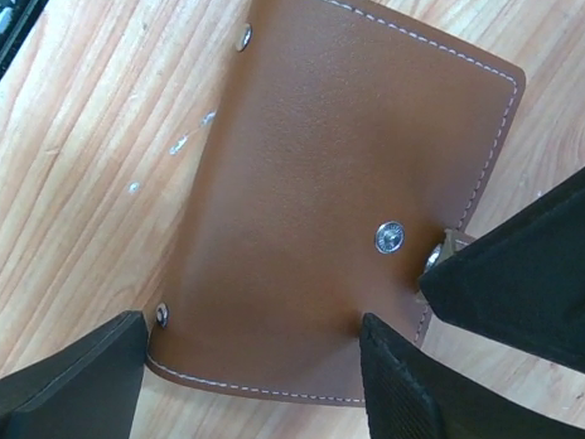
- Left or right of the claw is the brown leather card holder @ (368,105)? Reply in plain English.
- Measured against the claw, the brown leather card holder lies right.
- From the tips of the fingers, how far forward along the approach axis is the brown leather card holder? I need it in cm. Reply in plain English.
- Only counting the approach direction, the brown leather card holder is forward of the fingertip plane by 3.9 cm.
